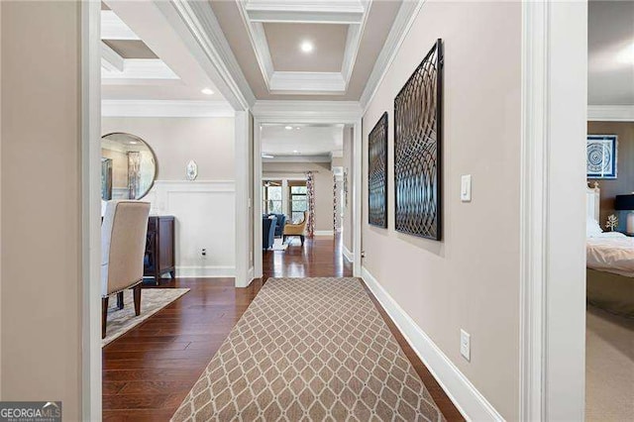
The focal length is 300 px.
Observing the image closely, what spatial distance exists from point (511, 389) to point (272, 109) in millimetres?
3910

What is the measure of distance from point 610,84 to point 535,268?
4.59m

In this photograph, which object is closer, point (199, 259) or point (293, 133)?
point (199, 259)

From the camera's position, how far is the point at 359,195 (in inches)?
167

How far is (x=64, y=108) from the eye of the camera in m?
0.96

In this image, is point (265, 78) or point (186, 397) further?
point (265, 78)

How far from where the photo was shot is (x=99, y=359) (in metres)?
1.10

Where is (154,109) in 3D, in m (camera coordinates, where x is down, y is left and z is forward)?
(-1.45, 2.32, 4.21)

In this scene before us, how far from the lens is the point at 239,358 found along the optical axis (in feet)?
6.19

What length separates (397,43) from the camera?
7.79 feet

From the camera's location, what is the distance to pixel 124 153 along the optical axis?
418cm

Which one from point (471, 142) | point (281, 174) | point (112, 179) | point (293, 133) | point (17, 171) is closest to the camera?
point (17, 171)

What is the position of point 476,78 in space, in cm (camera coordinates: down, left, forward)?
(-57, -69, 128)

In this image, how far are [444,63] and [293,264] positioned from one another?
4.13m

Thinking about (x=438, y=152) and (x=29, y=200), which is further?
(x=438, y=152)

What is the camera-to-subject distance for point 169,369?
1.78m

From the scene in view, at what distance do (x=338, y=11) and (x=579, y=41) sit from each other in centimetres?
189

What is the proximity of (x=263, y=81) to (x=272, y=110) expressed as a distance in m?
0.71

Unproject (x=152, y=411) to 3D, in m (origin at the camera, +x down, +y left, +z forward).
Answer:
(0.96, 0.79, 1.41)

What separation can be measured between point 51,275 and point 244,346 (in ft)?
4.56

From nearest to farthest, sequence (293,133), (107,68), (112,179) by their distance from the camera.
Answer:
(107,68)
(112,179)
(293,133)

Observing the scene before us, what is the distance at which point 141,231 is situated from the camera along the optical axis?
2.68 meters

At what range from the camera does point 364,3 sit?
7.30 ft
